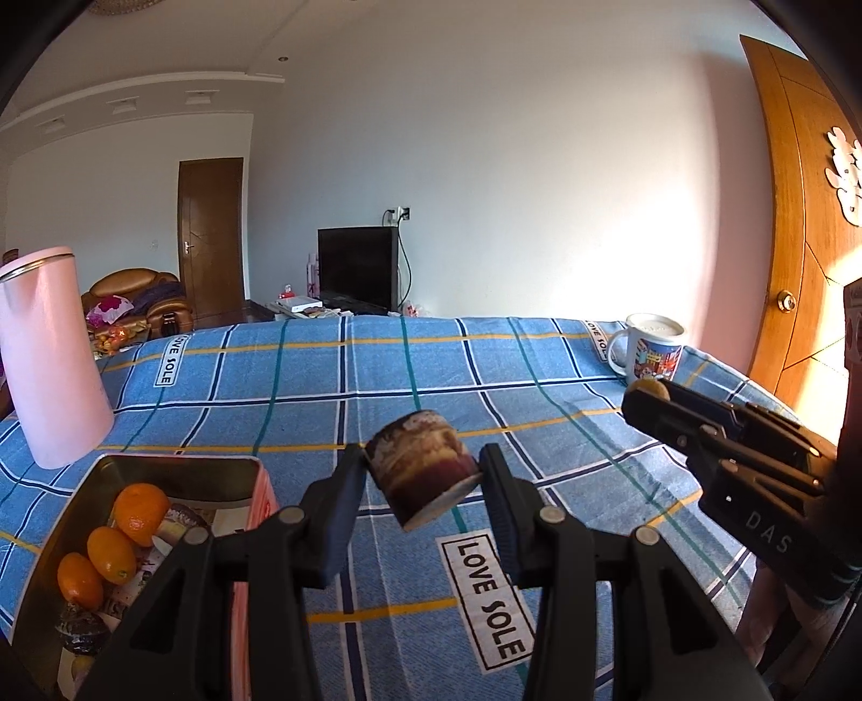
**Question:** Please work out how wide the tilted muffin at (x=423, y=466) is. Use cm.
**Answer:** It's about 3 centimeters across.

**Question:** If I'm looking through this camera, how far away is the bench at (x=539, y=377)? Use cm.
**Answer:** Approximately 41 centimeters.

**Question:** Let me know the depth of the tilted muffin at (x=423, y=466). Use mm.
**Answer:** Maybe 98 millimeters.

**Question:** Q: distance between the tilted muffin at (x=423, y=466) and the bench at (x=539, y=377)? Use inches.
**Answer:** Just about 14 inches.

